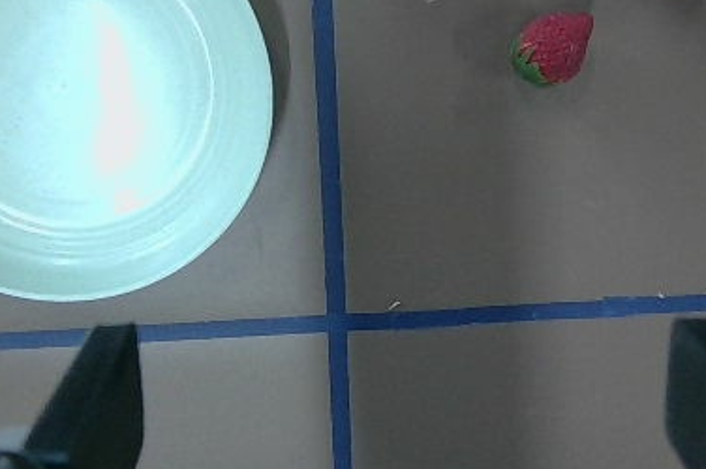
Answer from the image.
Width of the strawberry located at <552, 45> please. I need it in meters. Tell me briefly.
Best guess: 0.031m.
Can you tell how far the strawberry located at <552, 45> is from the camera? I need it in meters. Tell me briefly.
0.392m from the camera.
